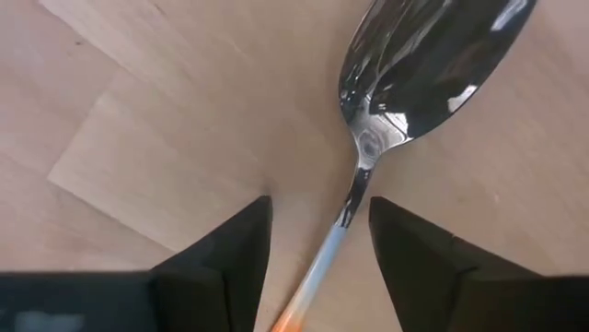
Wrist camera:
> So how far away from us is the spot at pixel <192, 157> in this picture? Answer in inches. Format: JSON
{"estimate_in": 3.4}
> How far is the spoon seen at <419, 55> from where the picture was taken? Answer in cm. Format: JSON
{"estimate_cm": 7.8}
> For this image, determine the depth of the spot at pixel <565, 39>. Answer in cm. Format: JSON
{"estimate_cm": 8.2}
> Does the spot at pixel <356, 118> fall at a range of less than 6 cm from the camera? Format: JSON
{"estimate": false}
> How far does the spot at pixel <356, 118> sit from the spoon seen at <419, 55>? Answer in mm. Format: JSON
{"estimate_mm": 23}
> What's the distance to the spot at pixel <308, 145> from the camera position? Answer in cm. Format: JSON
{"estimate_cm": 8.7}
